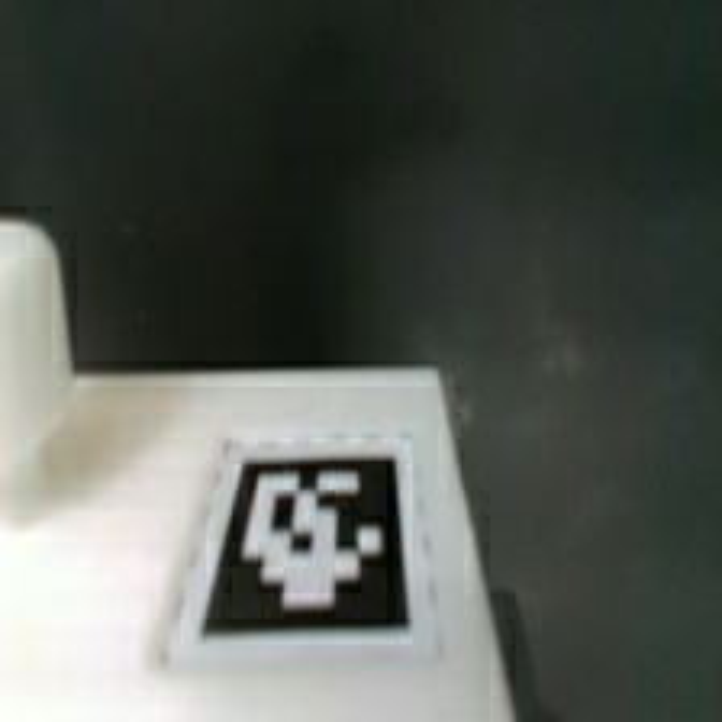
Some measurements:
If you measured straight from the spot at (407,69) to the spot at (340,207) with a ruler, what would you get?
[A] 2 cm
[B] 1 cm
[A]
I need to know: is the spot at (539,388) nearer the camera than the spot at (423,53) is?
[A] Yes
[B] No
[B]
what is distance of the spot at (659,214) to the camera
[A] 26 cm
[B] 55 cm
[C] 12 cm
[C]
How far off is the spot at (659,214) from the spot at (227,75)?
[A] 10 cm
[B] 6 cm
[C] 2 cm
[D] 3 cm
[A]
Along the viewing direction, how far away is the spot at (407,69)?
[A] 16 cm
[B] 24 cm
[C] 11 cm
[C]
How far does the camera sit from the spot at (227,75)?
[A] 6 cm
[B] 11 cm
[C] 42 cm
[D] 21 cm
[B]
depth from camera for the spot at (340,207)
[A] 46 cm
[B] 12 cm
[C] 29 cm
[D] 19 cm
[B]
